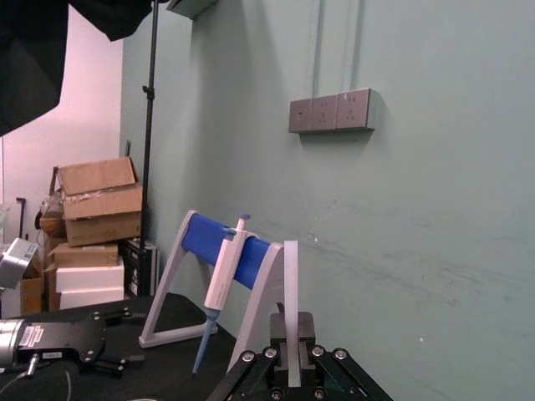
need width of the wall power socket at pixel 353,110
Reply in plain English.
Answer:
roughly 86 millimetres
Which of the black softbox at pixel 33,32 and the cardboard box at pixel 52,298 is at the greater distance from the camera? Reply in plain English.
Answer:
The cardboard box lies farther out.
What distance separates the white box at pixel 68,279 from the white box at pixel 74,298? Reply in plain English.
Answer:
Roughly 100 millimetres.
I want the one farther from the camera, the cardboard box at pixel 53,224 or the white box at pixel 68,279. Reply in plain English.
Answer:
Farther: the cardboard box
